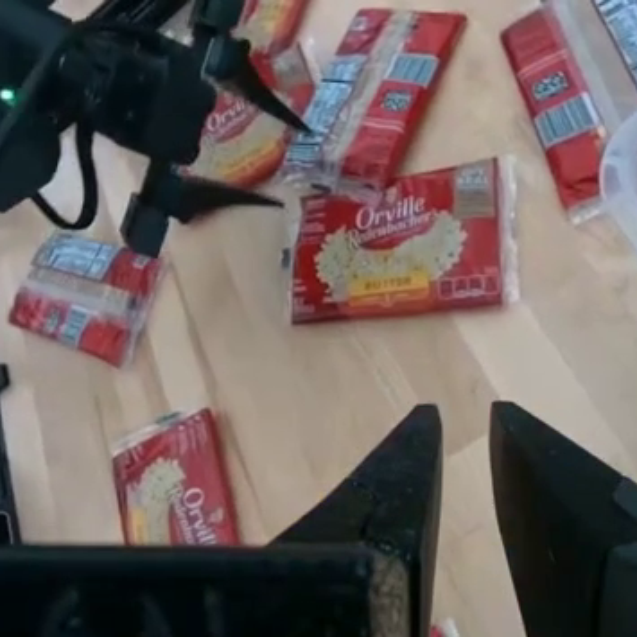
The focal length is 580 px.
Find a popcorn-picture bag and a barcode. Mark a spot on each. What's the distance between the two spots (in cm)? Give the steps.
Popcorn-picture bag: pixel (411, 253), depth ≈ 40.5 cm
Barcode: pixel (567, 119), depth ≈ 38.8 cm
Offset across the image ≈ 13.7 cm
Depth offset = 40.5 - 38.8 = 1.7 cm
Straight-line distance = √(offset across the image² + depth offset²) = √(13.7² + 1.7²) = 13.8 cm
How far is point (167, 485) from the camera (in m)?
0.433
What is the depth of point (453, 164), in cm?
42.7
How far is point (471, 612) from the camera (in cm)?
33.4
